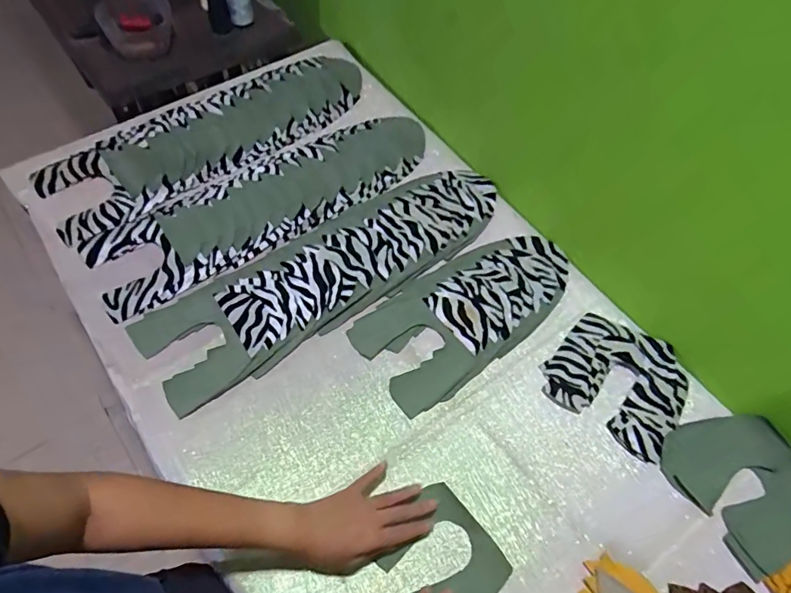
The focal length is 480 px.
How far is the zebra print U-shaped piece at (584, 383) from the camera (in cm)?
60.9
